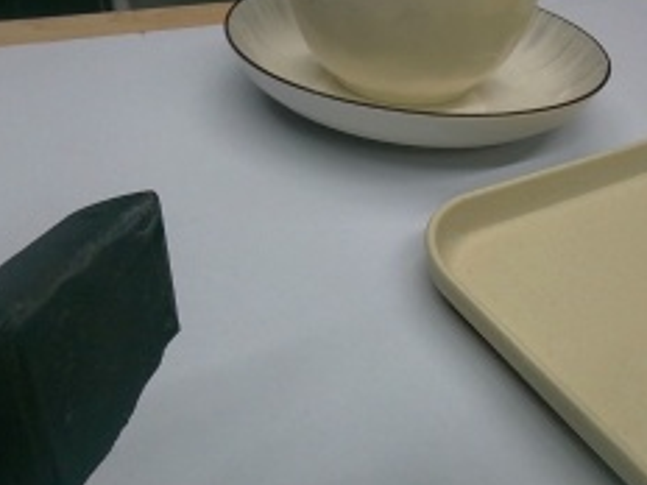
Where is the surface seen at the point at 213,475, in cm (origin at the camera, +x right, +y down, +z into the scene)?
(-2.4, 5.2, 13.9)

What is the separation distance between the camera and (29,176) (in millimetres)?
233

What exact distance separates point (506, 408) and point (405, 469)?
0.109 feet

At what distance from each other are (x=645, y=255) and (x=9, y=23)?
0.402 m

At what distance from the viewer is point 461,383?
160 mm

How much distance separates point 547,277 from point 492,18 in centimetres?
10.8

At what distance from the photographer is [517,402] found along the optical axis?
15.5 centimetres

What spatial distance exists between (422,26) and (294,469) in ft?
0.554

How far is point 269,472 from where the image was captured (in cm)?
13.9

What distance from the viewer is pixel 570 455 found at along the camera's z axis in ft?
0.465

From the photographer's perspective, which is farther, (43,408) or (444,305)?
(444,305)

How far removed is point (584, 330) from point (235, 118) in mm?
178

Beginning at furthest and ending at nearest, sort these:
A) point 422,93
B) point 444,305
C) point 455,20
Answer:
1. point 422,93
2. point 455,20
3. point 444,305

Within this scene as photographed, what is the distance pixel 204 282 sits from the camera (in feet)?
0.621

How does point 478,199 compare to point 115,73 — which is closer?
point 478,199

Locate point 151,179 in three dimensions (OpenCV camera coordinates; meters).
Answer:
(-0.063, -0.023, 0.235)

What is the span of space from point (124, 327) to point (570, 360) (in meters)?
0.127

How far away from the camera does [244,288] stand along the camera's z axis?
0.188 m

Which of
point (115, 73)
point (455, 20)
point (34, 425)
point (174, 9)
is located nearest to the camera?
point (34, 425)

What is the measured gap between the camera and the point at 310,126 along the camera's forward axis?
274 millimetres

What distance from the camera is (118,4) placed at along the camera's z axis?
5.073 feet

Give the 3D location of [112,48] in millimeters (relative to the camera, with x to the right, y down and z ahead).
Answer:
(-110, -102, 337)

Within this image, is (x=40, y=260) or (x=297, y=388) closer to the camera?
(x=40, y=260)
